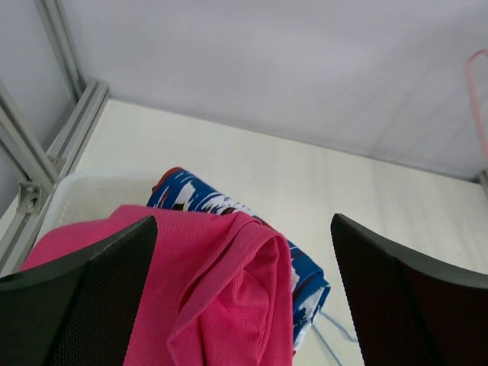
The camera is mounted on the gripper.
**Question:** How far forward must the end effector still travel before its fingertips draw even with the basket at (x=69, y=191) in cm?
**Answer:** 21.1 centimetres forward.

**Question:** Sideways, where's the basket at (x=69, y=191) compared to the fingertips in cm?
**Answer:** My estimate is 27.9 centimetres left.

